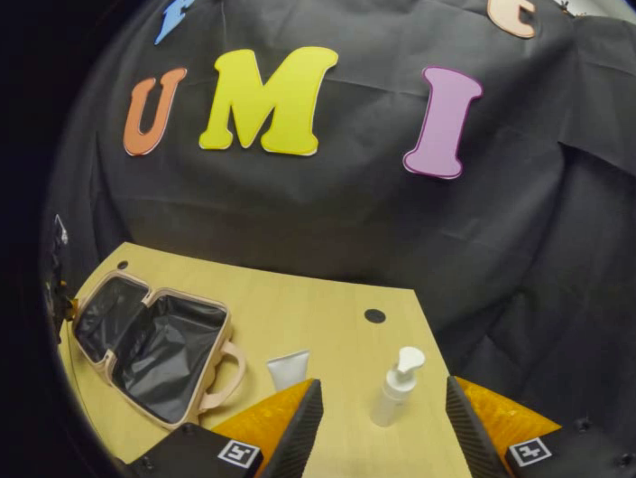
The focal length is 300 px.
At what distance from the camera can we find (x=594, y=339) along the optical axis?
523mm

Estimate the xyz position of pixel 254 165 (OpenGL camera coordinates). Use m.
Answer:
(-0.169, 0.216, -0.740)

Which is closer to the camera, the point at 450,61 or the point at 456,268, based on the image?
the point at 450,61

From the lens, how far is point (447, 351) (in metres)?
0.986

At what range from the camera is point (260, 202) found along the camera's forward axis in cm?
77.3

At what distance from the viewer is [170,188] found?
752mm

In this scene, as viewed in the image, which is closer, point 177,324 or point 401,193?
point 177,324

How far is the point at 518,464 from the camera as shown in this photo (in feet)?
0.142

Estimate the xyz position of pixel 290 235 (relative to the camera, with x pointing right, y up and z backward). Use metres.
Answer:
(-0.074, 0.013, -0.804)

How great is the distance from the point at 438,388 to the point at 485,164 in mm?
659

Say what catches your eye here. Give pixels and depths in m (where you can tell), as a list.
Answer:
- white pump bottle [398,386]: 0.343 m
- white tube [289,369]

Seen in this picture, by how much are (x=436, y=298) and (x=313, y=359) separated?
1.666 ft

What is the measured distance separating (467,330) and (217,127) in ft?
3.623

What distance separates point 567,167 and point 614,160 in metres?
0.188

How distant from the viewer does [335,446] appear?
0.361 m

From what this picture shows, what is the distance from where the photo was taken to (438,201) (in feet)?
2.429

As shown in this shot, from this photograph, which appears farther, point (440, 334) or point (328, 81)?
point (440, 334)

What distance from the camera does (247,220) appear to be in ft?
2.613
